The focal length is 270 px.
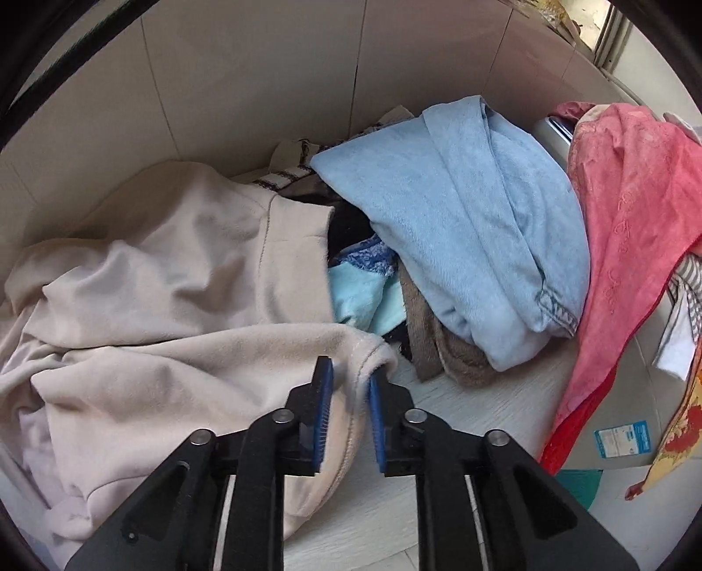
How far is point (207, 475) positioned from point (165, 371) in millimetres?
112

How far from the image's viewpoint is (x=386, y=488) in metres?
0.16

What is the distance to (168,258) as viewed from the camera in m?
0.18

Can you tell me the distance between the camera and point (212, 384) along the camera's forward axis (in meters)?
0.14

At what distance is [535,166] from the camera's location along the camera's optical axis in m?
0.14

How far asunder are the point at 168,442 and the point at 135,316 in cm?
9.2

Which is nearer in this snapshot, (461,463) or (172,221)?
(461,463)

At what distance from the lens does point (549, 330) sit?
0.14m

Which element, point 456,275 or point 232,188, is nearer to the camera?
point 456,275

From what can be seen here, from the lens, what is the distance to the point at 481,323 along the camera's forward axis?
146 millimetres

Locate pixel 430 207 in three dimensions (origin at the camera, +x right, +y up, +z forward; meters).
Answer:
(0.050, 0.054, 0.159)

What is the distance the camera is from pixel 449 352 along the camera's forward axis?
0.18 m

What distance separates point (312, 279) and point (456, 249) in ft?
0.31

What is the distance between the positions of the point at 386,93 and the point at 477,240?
0.21m

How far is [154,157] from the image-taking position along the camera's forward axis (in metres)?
0.18

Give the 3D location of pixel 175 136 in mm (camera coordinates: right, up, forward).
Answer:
(-156, 139, 173)
